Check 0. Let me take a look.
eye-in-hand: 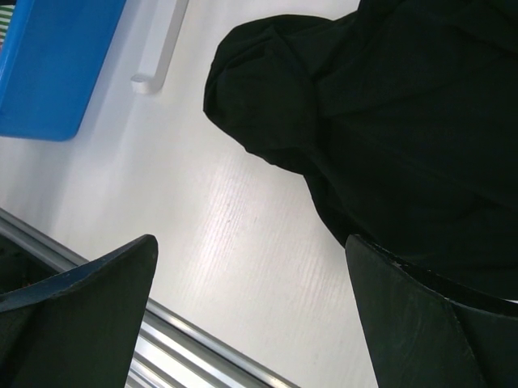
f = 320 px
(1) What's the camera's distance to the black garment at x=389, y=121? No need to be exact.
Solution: It's roughly 10 inches from the lens.
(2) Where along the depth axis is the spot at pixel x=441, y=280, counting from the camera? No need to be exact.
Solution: Depth: 4 inches.
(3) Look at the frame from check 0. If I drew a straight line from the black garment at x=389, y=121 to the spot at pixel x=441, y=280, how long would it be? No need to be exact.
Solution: 8 inches
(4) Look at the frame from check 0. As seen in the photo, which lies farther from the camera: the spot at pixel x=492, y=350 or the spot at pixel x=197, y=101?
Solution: It's the spot at pixel x=197, y=101.
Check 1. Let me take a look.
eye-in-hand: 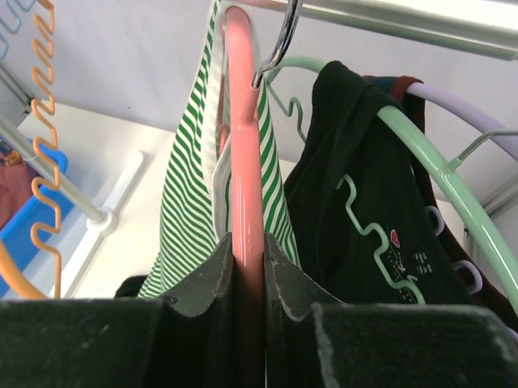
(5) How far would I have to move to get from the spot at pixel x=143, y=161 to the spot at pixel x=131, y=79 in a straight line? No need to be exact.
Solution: Around 7 inches, point to point.
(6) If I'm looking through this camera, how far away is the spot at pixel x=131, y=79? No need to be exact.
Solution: Maybe 27 inches.
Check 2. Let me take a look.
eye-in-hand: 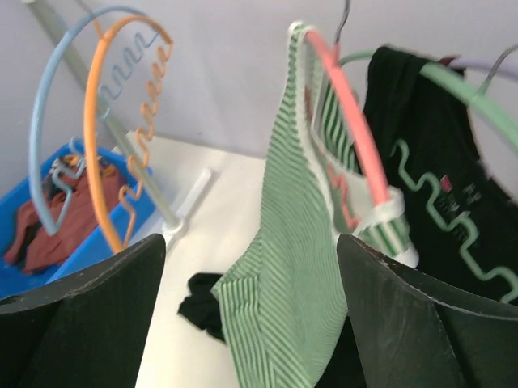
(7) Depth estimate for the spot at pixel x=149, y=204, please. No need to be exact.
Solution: Roughly 31 inches.
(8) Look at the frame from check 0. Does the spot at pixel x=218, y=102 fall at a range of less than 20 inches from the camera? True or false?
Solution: True
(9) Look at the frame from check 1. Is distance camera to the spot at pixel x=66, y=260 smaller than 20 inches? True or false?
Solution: False
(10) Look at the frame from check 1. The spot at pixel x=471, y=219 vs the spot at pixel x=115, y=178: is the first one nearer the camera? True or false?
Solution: True
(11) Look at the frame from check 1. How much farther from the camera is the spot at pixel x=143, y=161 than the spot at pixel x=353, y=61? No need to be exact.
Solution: 10 inches.
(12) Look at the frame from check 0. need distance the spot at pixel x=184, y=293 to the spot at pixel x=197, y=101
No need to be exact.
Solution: 9 inches
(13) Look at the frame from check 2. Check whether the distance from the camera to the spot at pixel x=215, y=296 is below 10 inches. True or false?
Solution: False
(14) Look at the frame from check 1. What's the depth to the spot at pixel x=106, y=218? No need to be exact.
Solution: Somewhere near 26 inches.
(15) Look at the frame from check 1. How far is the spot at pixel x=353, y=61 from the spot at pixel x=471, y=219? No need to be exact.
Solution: Around 16 inches.
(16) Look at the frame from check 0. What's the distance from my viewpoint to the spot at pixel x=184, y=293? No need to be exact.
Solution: That's 14 inches.
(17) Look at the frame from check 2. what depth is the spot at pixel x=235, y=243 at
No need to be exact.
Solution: That's 28 inches.
